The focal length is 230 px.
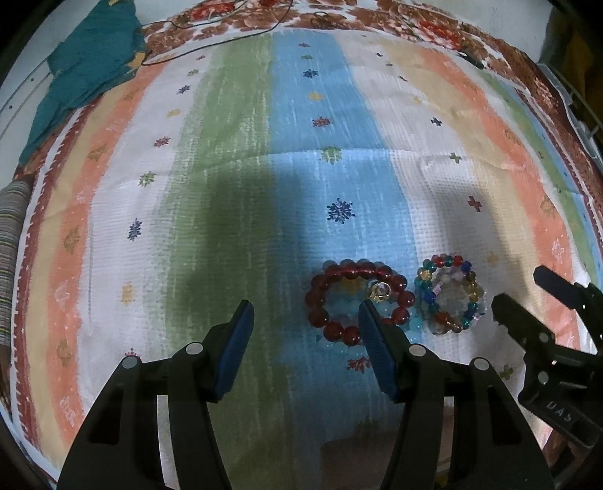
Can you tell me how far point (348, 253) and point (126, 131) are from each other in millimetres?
330

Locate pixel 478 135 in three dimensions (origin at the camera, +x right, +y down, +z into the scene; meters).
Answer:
(0.238, -0.156, 0.225)

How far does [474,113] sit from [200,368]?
439mm

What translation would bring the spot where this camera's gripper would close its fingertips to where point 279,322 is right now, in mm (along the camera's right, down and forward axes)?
(-18, 16, 22)

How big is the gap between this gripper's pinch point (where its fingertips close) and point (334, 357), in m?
0.048

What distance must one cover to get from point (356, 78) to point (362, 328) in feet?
1.035

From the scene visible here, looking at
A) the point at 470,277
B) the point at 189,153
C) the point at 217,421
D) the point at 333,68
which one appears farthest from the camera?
the point at 333,68

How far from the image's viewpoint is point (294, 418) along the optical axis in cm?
12.8

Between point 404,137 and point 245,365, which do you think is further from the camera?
point 404,137

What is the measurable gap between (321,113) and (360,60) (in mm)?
182

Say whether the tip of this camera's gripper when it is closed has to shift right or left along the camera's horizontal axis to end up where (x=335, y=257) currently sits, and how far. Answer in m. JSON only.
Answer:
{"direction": "right", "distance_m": 0.023}

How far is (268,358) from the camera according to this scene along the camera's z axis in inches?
5.64

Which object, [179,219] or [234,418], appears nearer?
[234,418]

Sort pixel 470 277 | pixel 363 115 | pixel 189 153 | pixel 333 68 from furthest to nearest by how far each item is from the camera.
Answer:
pixel 333 68 → pixel 363 115 → pixel 189 153 → pixel 470 277

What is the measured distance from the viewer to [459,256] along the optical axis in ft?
0.554

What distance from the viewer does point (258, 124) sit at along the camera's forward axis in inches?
8.53

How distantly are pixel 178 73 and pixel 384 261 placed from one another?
1.402ft

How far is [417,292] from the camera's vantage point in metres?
0.162

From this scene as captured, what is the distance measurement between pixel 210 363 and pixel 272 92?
11.33 inches

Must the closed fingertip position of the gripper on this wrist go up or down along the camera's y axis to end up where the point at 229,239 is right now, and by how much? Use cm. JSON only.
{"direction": "up", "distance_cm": 4.2}

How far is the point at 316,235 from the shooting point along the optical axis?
0.579ft

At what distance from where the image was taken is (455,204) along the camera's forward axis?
0.184 metres

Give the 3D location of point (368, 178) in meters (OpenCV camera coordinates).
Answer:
(0.056, -0.062, 0.193)

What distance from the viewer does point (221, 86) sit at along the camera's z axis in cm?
24.4

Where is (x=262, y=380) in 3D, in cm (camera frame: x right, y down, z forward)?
(-2.9, 8.9, 13.7)

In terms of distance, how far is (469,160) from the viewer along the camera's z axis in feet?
0.668

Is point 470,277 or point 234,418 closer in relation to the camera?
point 234,418
